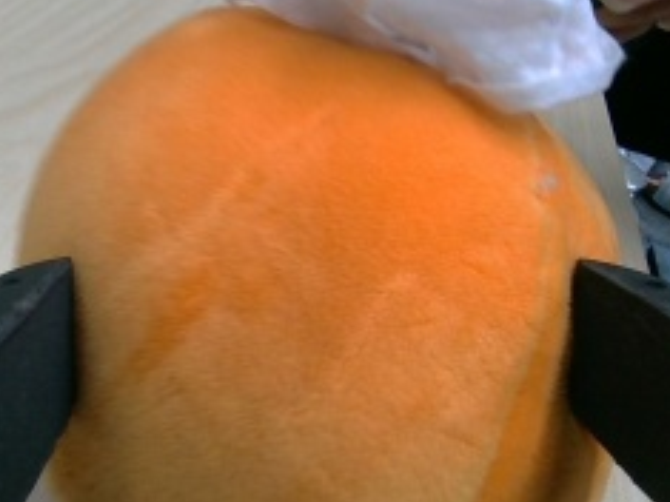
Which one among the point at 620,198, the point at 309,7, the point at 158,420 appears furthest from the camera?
the point at 620,198

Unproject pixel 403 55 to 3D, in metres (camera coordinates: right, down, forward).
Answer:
(0.011, -0.033, 0.105)

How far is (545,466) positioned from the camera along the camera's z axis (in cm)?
9.0

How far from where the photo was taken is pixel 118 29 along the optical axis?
28.3 centimetres

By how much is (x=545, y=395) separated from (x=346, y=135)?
1.86 inches

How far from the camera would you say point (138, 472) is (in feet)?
0.266

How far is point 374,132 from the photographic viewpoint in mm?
96

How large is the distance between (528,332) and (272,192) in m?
0.041

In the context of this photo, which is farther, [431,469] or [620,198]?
[620,198]

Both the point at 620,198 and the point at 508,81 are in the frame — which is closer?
the point at 508,81

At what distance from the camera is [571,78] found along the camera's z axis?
9.9 centimetres

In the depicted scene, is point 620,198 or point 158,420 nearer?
point 158,420

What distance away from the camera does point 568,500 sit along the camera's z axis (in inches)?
3.71

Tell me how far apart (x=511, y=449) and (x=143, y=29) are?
269 millimetres

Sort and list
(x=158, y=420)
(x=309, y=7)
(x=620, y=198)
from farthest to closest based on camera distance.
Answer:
1. (x=620, y=198)
2. (x=309, y=7)
3. (x=158, y=420)

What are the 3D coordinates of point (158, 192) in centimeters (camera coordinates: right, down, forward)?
(-2.9, -1.0, 9.9)

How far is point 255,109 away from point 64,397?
0.172ft

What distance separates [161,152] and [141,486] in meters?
0.052

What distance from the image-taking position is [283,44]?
0.104m

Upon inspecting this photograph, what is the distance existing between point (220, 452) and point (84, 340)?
2.7 cm

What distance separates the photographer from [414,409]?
9.2 cm

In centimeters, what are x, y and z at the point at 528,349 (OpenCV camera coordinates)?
(2.6, 1.3, 8.8)

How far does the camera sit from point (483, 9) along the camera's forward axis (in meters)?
0.096
